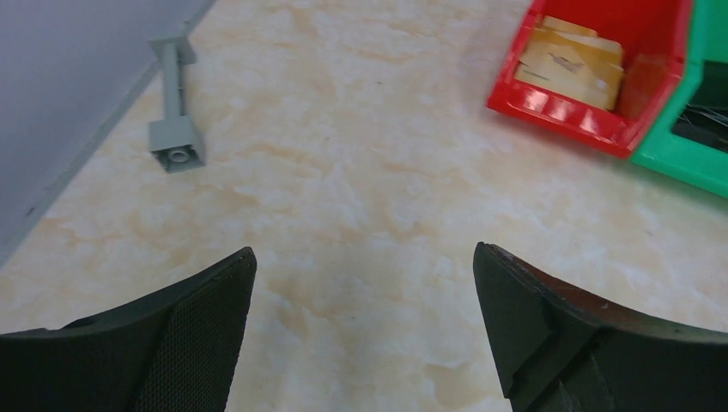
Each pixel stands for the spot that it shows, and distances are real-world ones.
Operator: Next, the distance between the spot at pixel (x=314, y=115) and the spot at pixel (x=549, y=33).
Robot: About 9.9 inches.
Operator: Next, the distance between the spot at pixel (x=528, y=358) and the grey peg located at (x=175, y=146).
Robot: About 10.9 inches.
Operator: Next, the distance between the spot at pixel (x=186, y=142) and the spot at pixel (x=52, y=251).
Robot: About 4.9 inches.
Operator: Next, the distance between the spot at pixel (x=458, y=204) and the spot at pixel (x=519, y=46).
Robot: About 5.3 inches.
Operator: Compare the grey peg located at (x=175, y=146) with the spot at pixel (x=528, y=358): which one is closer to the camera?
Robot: The spot at pixel (x=528, y=358) is in front.
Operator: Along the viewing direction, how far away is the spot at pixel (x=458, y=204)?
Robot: Somewhere near 11.8 inches.
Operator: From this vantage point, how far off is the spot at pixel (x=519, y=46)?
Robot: Somewhere near 11.4 inches.
